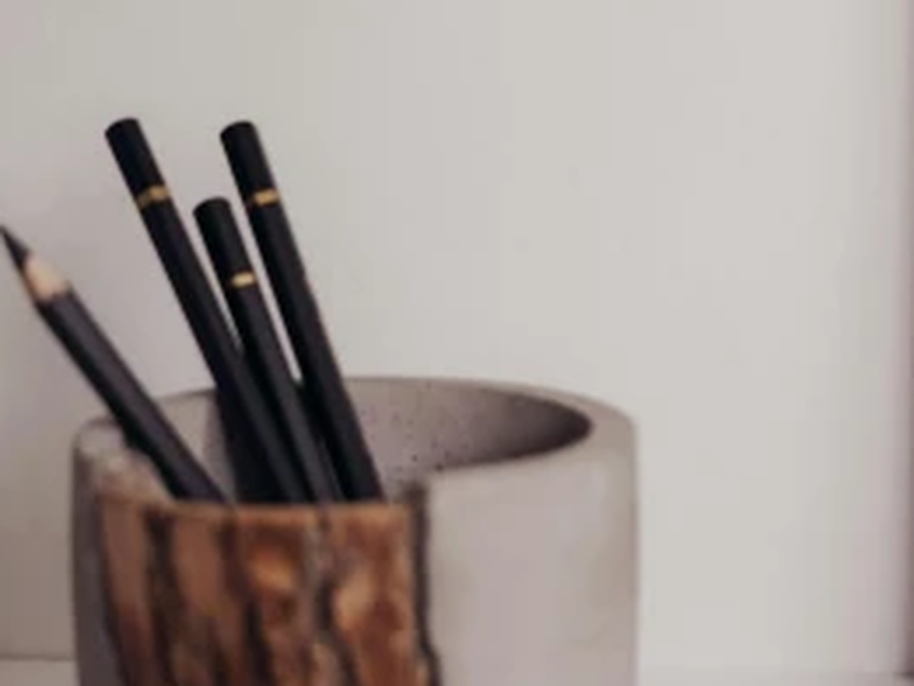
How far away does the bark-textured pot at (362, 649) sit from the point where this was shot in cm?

56.8

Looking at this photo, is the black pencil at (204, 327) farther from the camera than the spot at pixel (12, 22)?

Nope

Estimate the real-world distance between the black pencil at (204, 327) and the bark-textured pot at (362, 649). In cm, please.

9.1

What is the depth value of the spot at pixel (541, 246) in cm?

76.8

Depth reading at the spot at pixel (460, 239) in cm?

76.7

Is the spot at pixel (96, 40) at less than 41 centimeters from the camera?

Nope

